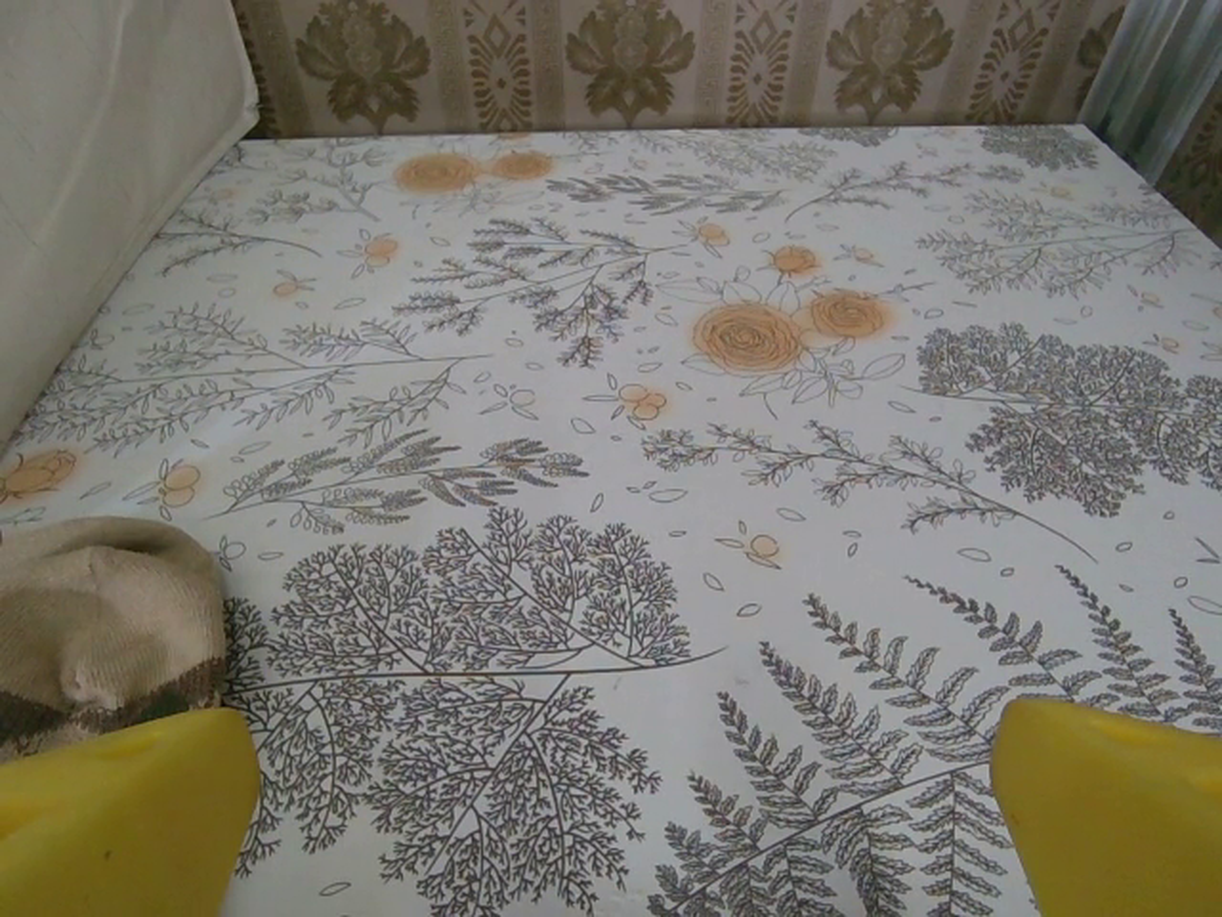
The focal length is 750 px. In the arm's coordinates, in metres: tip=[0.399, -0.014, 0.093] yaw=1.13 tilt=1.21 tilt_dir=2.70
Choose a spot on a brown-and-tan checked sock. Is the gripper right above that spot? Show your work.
Brown-and-tan checked sock: at (111, 619)
Where the gripper would land: (624, 905)
Error right in the picture ≈ -0.117 m
Error up in the picture ≈ 0.054 m
Picture right, in the arm's axes = (cos(yaw), sin(yaw)) = (cos(1.13), sin(1.13)) = (0.427, 0.904)
Picture up, in the arm's axes = (-sin(yaw), cos(yaw)) = (-0.904, 0.427)
Move = error right * picture right + error up * picture up = -0.117 * (0.427, 0.904) + 0.054 * (-0.904, 0.427) = (-0.099, -0.083) m
New position = tip + move = (0.399, -0.014) + (-0.099, -0.083) = (0.300, -0.097) m
Length of the move = sqrt((-0.099)^2 + (-0.083)^2) = 0.129 m
Lined up (within 0.02 m)? 0.129 >= 0.02, so no
